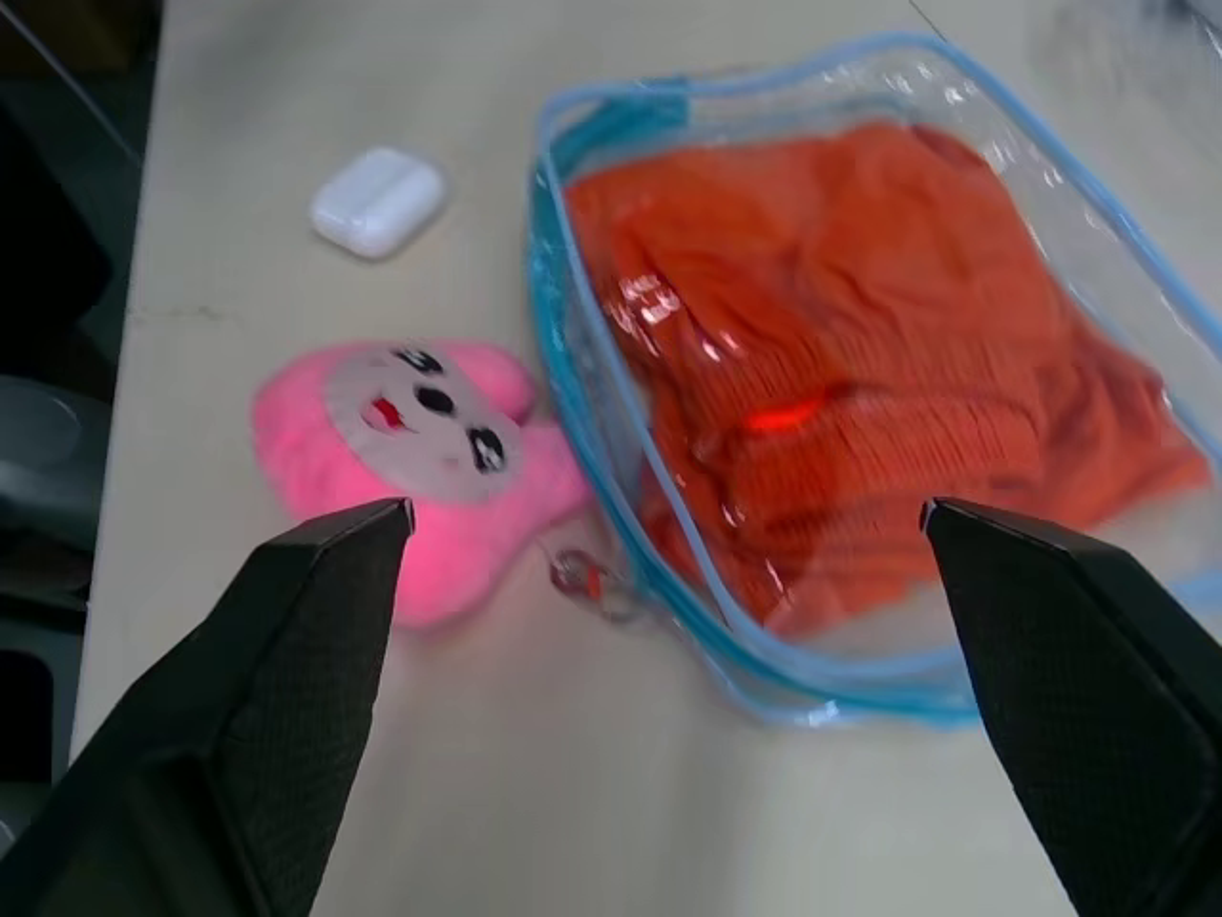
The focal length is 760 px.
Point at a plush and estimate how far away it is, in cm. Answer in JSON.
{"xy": [422, 421], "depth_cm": 20.5}
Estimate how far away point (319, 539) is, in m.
0.078
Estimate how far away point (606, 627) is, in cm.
23.0
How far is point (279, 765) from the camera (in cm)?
6.3
